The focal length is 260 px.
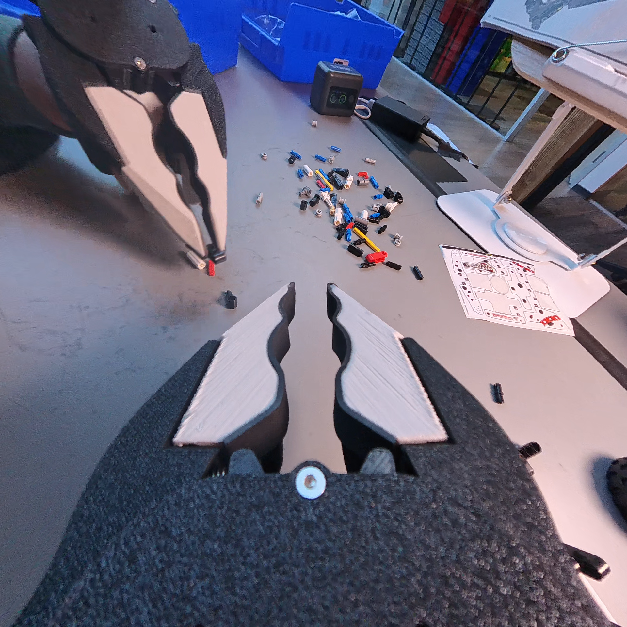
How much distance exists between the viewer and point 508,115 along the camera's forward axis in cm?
366.7

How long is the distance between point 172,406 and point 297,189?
0.980 ft

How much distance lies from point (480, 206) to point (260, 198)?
1.103 ft

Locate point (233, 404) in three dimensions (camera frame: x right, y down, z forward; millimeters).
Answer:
(-22, 25, 72)

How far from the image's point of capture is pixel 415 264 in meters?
0.29

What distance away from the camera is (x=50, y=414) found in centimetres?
13.9

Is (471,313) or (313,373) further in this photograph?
(471,313)

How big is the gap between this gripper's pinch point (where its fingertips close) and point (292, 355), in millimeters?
62

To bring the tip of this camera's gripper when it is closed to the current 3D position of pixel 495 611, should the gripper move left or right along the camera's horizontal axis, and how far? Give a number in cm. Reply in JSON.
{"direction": "right", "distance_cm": 2.6}

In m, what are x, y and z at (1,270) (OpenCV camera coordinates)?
(-0.208, -0.029, 0.175)

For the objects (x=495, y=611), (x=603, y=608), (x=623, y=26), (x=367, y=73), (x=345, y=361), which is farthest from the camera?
(x=367, y=73)

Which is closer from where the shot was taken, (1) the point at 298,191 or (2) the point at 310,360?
(2) the point at 310,360

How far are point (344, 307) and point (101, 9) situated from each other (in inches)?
8.22

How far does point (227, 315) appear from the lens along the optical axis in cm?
19.8

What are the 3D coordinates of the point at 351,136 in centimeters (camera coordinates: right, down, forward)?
(6.3, -29.6, 43.9)

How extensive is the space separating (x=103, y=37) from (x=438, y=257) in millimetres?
319

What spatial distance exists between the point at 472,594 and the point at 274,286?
0.20m

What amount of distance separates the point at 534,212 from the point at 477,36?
3121 millimetres

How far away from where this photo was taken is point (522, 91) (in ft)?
13.24

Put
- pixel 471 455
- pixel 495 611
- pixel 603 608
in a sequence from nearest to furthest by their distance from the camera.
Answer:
pixel 495 611 → pixel 471 455 → pixel 603 608

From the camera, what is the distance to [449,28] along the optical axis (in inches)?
146.19

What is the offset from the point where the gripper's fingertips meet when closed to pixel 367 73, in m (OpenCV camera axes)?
(0.118, -0.513, 0.426)

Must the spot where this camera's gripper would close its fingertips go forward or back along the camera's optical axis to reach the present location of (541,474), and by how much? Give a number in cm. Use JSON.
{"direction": "forward", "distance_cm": 3.5}

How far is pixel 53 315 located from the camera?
0.17 m

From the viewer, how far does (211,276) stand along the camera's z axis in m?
0.21

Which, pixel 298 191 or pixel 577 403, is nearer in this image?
pixel 577 403

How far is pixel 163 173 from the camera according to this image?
161 millimetres
